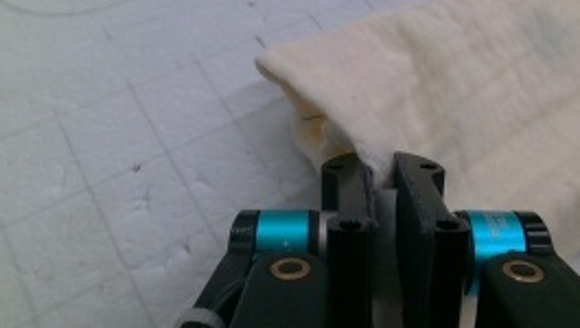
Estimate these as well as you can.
Pixel (95,182) has a depth from the camera of 11.9 cm.
Pixel (20,287) appears at a camera distance of 10.5 cm.
Between pixel (486,294) and pixel (274,55), the one that lies farther from the camera is pixel (274,55).
Relative to the camera, pixel (233,25) sits at a depth of 14.8 cm.
The straight-line distance between pixel (20,287) and pixel (233,25) is 9.0 cm.
In this photo, of pixel (408,97) and pixel (320,9), the more distant one is pixel (320,9).
Pixel (274,55) and pixel (95,182) are 5.3 cm apart.
